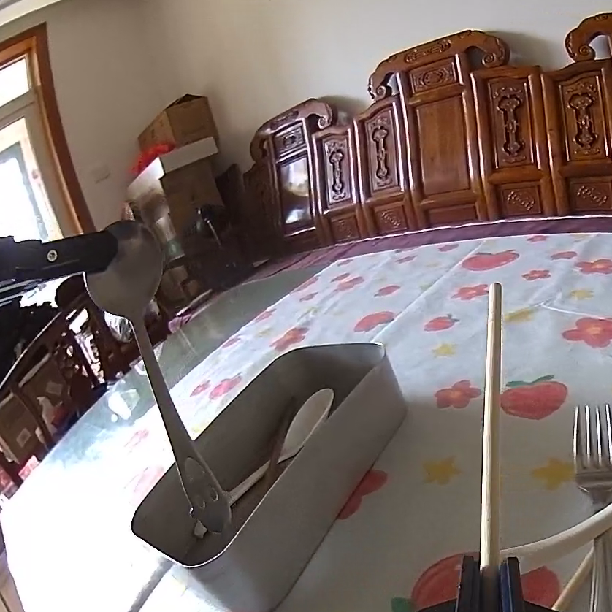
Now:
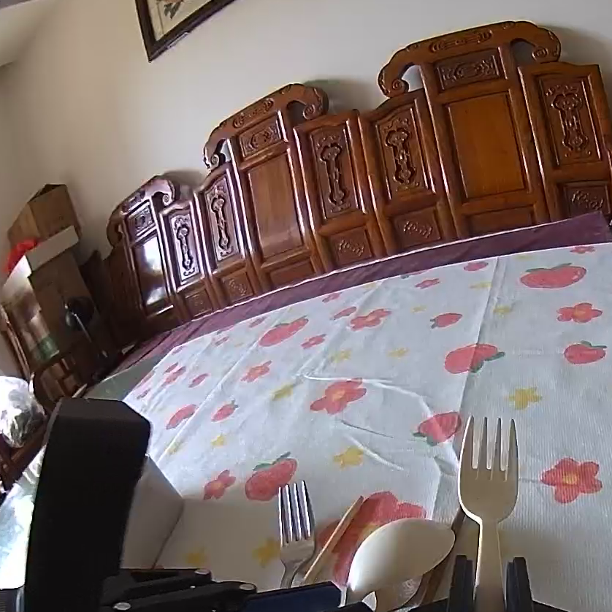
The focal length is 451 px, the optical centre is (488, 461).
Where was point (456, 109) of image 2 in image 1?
out of view
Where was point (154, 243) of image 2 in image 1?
[302, 164]
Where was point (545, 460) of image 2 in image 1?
out of view
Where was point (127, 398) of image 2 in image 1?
[285, 299]
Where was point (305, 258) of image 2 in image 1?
[470, 203]
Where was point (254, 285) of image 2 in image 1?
[409, 220]
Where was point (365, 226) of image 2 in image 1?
[538, 182]
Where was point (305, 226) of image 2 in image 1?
[474, 170]
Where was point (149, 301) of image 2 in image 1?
[289, 220]
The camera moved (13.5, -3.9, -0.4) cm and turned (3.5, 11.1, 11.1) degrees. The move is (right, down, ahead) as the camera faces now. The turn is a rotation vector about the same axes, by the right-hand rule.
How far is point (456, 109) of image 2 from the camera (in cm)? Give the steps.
Match in image 1: out of view, so can't triangulate
Depth by eye: about 96.0 cm
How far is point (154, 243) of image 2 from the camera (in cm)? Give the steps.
Match in image 1: (302, 164)
Lens distortion: too large to triangulate
Depth by eye: about 126.9 cm
